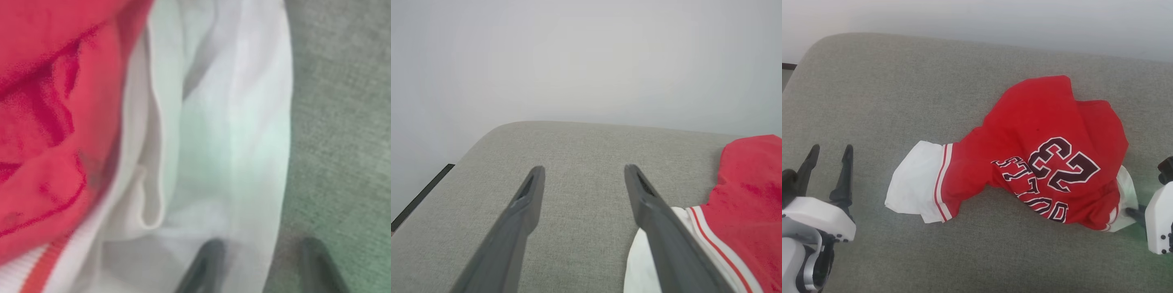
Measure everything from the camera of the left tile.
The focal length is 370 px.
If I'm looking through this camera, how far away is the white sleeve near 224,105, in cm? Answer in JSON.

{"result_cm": 9.3}

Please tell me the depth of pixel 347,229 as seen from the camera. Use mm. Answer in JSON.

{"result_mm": 89}

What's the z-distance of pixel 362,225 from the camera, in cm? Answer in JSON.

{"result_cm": 8.8}

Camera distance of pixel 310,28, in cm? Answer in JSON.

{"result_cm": 9.9}

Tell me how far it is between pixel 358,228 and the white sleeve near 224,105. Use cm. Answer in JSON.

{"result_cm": 4.7}

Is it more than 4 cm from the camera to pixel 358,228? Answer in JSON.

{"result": true}

